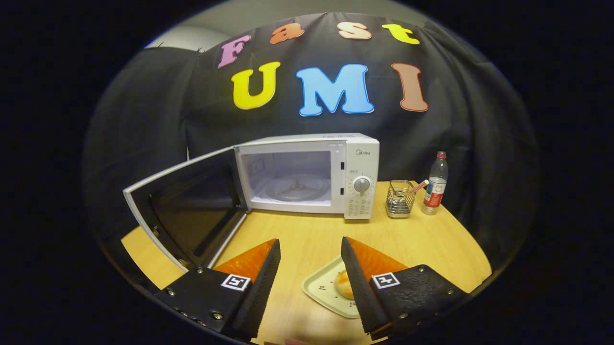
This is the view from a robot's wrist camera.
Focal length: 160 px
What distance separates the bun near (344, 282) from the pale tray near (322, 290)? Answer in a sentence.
The direct distance between the bun near (344, 282) and the pale tray near (322, 290) works out to 4.6 cm.
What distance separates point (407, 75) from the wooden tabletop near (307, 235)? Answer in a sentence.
The direct distance between point (407, 75) and the wooden tabletop near (307, 235) works out to 84.1 cm.
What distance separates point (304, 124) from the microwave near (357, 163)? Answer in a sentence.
The direct distance between point (304, 124) and the microwave near (357, 163) works out to 44.4 cm.
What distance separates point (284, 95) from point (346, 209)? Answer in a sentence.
The direct distance between point (284, 95) and point (346, 209) works out to 64.4 cm.
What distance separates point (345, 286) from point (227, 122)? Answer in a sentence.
The direct distance between point (345, 286) and point (227, 122) works out to 96.0 cm.
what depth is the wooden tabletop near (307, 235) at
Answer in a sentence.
The wooden tabletop near (307, 235) has a depth from the camera of 36.7 cm.
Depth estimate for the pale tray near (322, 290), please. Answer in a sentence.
The depth at the pale tray near (322, 290) is 20.2 cm.
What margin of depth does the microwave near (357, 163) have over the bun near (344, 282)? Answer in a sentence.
Seen from the camera, the microwave near (357, 163) lies further off than the bun near (344, 282) by about 14.7 cm.
